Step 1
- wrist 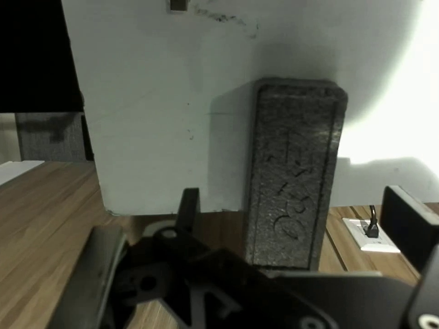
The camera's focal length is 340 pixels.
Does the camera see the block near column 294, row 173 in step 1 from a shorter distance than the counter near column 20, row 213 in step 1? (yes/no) Yes
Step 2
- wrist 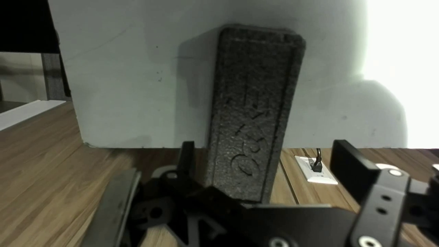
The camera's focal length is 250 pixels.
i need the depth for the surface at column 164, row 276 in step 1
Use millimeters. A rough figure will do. 115 mm
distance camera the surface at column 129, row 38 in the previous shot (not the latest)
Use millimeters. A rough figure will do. 211 mm
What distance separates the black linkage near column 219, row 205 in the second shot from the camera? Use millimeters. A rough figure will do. 87 mm
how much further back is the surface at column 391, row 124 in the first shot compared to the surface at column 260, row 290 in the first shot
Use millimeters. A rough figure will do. 131 mm
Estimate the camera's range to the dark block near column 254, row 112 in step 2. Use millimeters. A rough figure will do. 156 mm
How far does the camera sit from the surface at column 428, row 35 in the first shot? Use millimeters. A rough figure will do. 195 mm
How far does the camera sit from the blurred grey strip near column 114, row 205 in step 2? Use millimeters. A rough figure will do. 92 mm
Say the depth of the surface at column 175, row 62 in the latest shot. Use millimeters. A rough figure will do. 178 mm
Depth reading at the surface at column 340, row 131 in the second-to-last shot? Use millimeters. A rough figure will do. 185 mm
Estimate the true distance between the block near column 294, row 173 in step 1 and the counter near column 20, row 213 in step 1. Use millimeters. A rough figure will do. 892 mm
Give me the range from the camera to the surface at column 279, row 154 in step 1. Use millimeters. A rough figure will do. 194 mm
